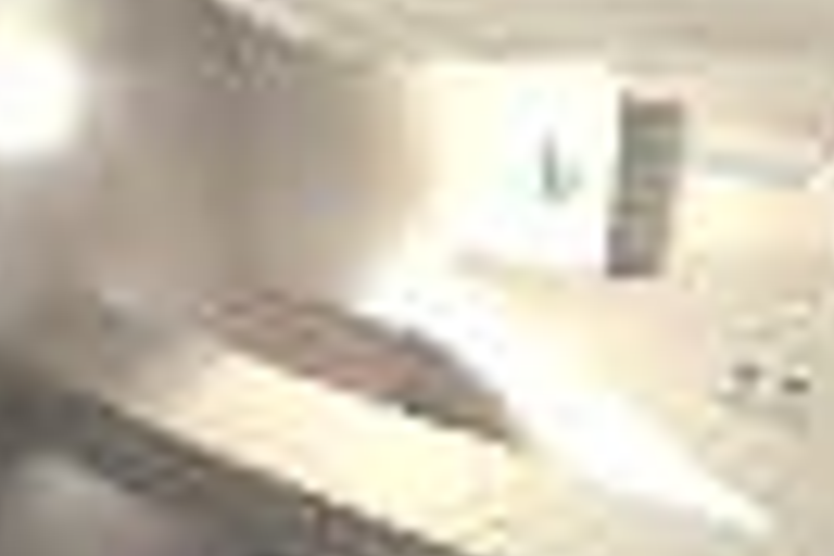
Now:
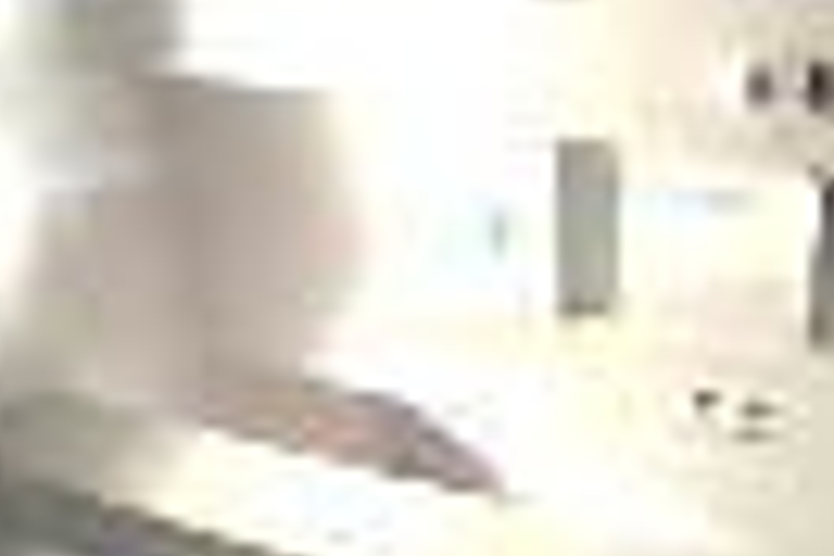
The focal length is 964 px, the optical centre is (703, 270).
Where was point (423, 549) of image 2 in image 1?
[441, 495]
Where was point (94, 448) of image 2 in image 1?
[113, 358]
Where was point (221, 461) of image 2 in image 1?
[242, 384]
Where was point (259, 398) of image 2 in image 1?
[286, 322]
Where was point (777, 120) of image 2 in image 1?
out of view
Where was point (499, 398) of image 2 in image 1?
[534, 347]
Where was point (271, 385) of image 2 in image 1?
[301, 311]
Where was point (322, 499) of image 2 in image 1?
[342, 433]
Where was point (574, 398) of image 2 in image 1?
[612, 355]
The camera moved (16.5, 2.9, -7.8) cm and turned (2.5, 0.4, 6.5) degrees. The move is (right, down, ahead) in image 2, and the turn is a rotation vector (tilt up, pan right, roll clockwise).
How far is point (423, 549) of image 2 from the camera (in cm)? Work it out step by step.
Same point in image 1: (441, 495)
Lens distortion: too large to triangulate
Depth ≈ 302.0 cm
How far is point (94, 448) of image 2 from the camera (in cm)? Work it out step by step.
Same point in image 1: (113, 358)
Lens distortion: too large to triangulate
Depth ≈ 326.2 cm
